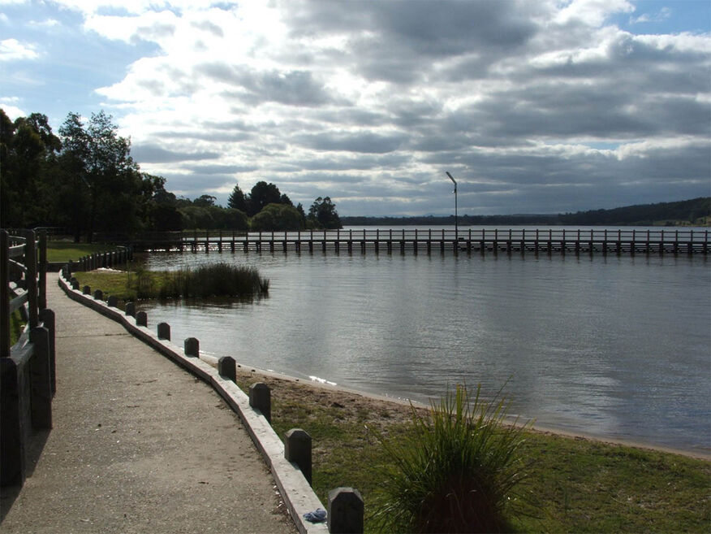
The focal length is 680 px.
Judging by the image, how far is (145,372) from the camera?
992cm

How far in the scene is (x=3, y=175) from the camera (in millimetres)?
54062

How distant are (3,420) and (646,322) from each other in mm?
24183

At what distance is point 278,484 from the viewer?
568cm

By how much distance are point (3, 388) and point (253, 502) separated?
2.14 metres

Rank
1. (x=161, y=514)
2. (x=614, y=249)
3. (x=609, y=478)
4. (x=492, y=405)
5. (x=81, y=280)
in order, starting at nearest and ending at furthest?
1. (x=161, y=514)
2. (x=609, y=478)
3. (x=492, y=405)
4. (x=81, y=280)
5. (x=614, y=249)

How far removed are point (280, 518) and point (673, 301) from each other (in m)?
31.3

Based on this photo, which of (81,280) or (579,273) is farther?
(579,273)

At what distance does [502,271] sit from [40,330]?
46247mm

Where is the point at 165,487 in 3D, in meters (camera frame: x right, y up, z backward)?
(-1.57, -1.81, -5.61)

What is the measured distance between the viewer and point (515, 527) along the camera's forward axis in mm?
6254

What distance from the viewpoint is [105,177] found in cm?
6831

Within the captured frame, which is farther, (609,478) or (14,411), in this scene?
(609,478)

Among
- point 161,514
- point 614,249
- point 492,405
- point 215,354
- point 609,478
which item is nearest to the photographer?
point 161,514

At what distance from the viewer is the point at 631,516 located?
7141mm

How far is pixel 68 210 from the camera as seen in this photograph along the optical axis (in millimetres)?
65062

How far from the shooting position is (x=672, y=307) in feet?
98.4

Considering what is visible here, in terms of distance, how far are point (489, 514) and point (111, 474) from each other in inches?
128

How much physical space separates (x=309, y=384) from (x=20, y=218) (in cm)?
5307

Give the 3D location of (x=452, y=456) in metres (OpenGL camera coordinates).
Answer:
(0.82, -1.59, -5.74)

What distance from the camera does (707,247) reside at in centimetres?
7738

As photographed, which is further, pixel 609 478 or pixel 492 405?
pixel 492 405

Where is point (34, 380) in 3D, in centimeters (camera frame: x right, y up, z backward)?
(-313, -111, -665)
